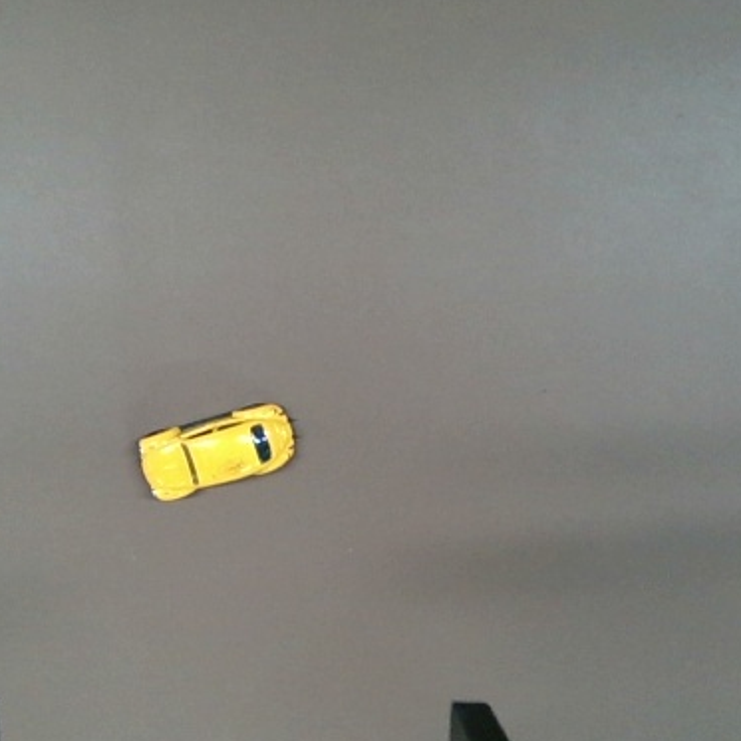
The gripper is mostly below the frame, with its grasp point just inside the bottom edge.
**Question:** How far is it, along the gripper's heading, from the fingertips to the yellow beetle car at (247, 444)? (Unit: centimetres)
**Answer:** Approximately 34.6 cm.

